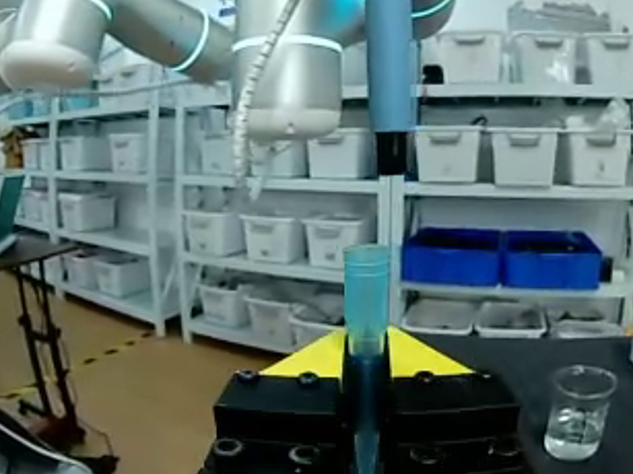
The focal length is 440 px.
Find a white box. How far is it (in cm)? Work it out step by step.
Pixel: (522, 151)
Opposite edges: (524, 128), (524, 184)
Apparent size = 184 - 128 = 56 px
Real size: about 22.2 cm
Distance from the camera = focal length * real size / apparent size = 440 * 22.2 / 56 = 174.4 cm
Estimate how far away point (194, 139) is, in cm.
252.1
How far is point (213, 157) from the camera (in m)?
2.203
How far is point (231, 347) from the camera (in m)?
2.204
